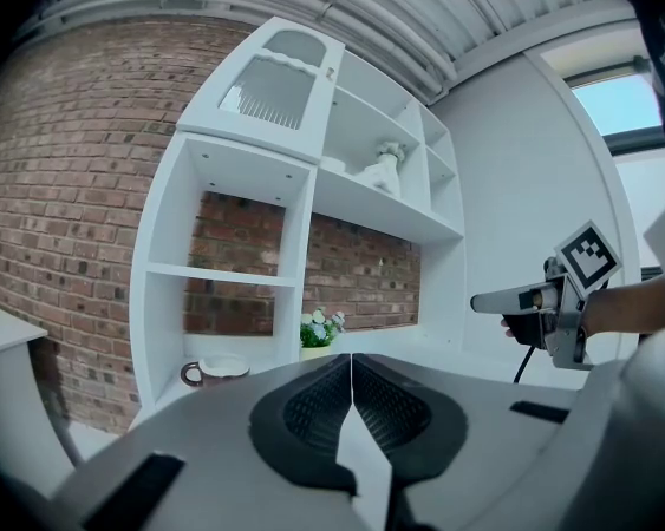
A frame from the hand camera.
* **depth order the spot at (320,297) vs the spot at (240,263) - farther:** the spot at (320,297)
* **depth order the spot at (226,380) vs the spot at (376,325) - farther:** the spot at (376,325)
* **depth order the spot at (386,208) vs the spot at (371,148) - farther:** the spot at (371,148)
* **camera-to-spot at (399,187) distance:** 25 inches
